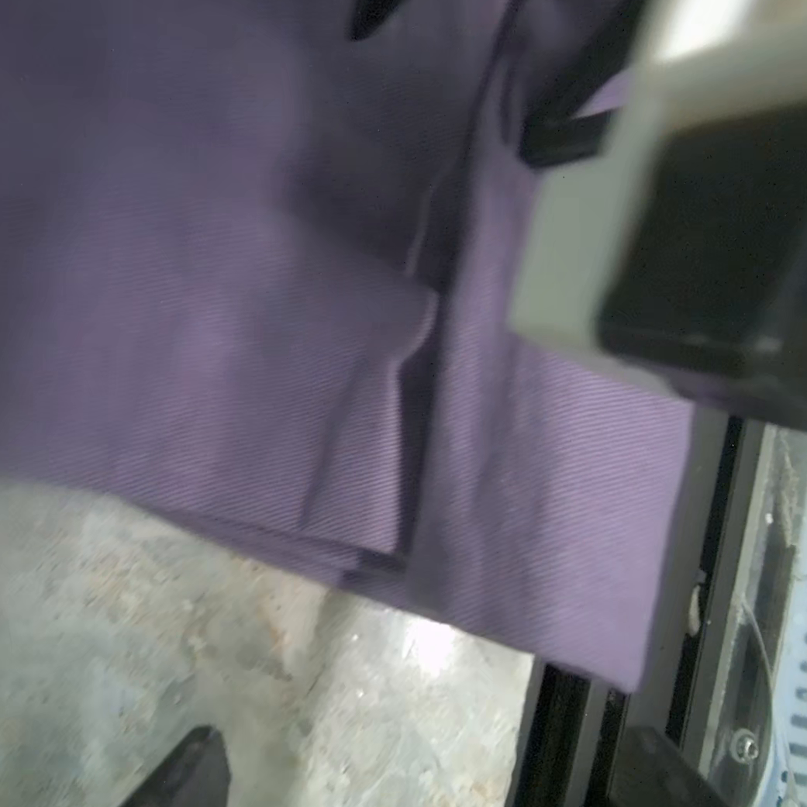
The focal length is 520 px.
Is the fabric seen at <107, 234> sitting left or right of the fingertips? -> Left
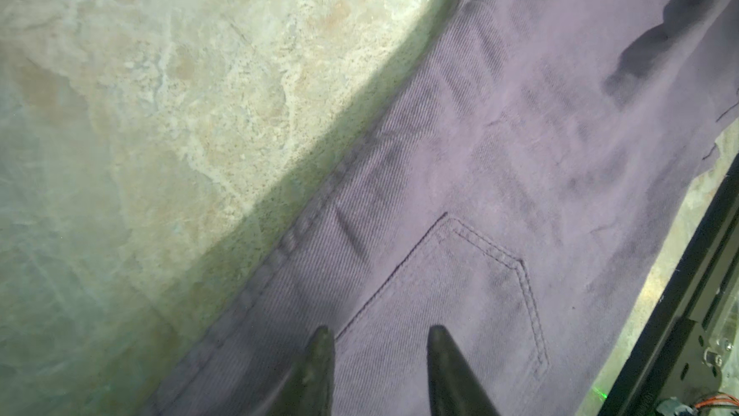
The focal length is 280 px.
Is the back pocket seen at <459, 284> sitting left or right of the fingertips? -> Right
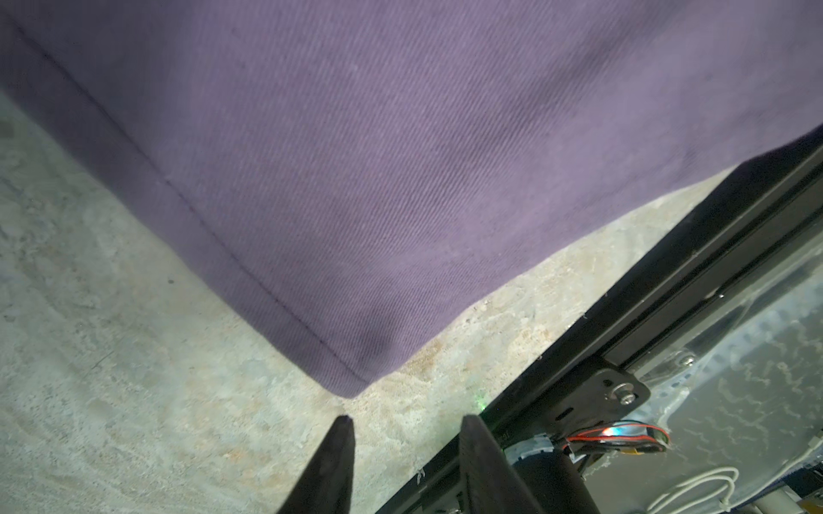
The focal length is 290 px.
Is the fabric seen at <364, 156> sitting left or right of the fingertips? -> Left
